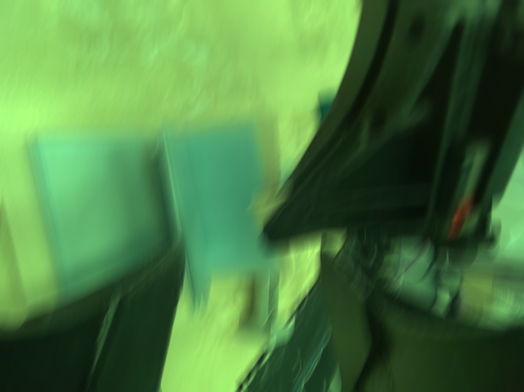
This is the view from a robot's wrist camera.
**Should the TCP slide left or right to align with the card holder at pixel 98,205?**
left

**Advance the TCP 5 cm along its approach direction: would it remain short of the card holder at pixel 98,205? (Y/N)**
N

